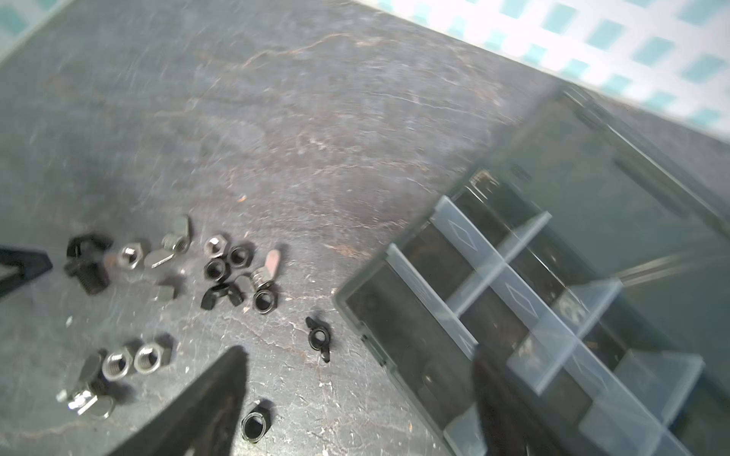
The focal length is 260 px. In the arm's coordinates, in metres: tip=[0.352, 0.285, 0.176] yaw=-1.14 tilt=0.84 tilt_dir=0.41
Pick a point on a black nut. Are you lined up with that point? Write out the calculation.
Black nut: at (216, 271)
Spot straight below the gripper: (355, 344)
Gap right in the image ≈ -0.142 m
Gap up in the image ≈ 0.062 m
Image right, in the arm's axes = (cos(yaw), sin(yaw)) = (cos(-1.14), sin(-1.14)) = (0.418, -0.909)
Image up, in the arm's axes = (-sin(yaw), cos(yaw)) = (0.909, 0.418)
Move = gap right × image right + gap up × image up = -0.142 × (0.418, -0.909) + 0.062 × (0.909, 0.418) = (-0.003, 0.155) m
Target = tip + move = (0.352, 0.285) + (-0.003, 0.155) = (0.349, 0.440) m
Length of the move = √((-0.003)² + 0.155²) = 0.155 m
Lined up (within 0.02 m)? 0.155 ≥ 0.02, so no
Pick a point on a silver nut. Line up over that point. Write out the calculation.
Silver nut: at (153, 355)
Spot straight below the gripper: (355, 344)
Gap right in the image ≈ -0.188 m
Gap up in the image ≈ -0.012 m
Image right, in the arm's axes = (cos(yaw), sin(yaw)) = (cos(-1.14), sin(-1.14)) = (0.418, -0.909)
Image up, in the arm's axes = (-sin(yaw), cos(yaw)) = (0.909, 0.418)
Move = gap right × image right + gap up × image up = -0.188 × (0.418, -0.909) + (-0.012) × (0.909, 0.418) = (-0.089, 0.166) m
Target = tip + move = (0.352, 0.285) + (-0.089, 0.166) = (0.263, 0.451) m
Length of the move = √((-0.089)² + 0.166²) = 0.188 m
Lined up to begin with (within 0.02 m)? 0.188 ≥ 0.02, so no
